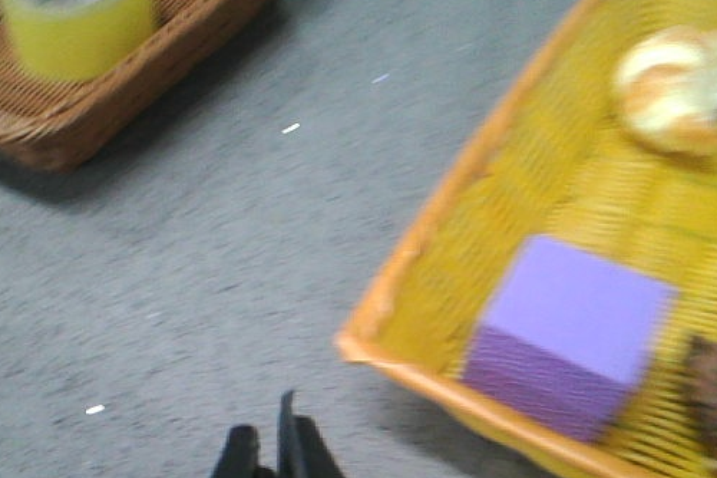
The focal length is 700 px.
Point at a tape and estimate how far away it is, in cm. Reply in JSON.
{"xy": [76, 10], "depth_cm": 49.4}
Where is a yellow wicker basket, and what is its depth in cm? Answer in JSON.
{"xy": [438, 286], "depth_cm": 33.4}
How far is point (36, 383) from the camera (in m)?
0.370
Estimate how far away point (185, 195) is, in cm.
46.0
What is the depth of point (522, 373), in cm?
28.8
